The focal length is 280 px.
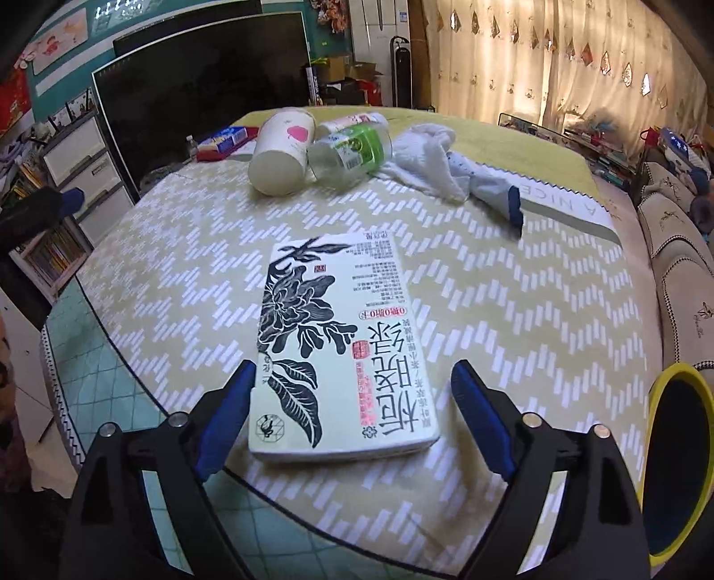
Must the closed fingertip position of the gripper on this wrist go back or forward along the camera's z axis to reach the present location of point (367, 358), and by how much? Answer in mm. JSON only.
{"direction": "back", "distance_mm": 24}

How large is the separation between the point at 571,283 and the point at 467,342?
105 mm

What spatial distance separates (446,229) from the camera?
0.653 ft

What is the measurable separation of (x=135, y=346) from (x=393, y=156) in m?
0.30

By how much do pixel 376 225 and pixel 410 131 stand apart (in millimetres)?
155

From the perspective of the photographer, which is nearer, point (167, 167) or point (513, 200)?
point (513, 200)

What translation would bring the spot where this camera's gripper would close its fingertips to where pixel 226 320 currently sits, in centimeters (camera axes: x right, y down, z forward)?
(-8.5, -1.9, 3.6)

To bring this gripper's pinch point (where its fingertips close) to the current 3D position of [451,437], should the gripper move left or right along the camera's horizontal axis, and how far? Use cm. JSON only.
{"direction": "right", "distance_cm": 4.4}

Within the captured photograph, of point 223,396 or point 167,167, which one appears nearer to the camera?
point 223,396

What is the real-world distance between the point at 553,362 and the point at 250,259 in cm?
21.8

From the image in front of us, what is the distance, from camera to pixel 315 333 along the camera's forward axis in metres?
0.12

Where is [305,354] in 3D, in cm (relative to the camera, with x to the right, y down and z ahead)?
(-2.0, 2.5, 10.9)

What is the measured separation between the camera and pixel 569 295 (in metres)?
0.15

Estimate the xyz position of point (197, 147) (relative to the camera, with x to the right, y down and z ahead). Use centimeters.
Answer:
(-26.1, -24.2, 35.8)

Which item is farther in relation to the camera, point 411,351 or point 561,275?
point 561,275

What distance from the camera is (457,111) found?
2.17 metres

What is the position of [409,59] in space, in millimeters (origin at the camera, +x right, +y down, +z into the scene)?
(464, -1942, 1639)

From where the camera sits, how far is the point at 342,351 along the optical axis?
4.27 inches

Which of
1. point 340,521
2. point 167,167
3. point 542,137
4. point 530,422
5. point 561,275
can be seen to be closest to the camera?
point 530,422

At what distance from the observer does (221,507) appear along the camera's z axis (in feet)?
0.30

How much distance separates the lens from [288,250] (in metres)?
0.15

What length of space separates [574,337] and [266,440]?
0.585 feet

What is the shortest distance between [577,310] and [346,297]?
0.517 ft

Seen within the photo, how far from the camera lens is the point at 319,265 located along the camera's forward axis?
0.14 metres

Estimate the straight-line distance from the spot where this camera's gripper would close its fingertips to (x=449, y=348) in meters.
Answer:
0.05

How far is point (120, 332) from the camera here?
0.17 metres

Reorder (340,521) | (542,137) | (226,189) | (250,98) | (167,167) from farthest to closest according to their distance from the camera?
(542,137) → (250,98) → (167,167) → (226,189) → (340,521)
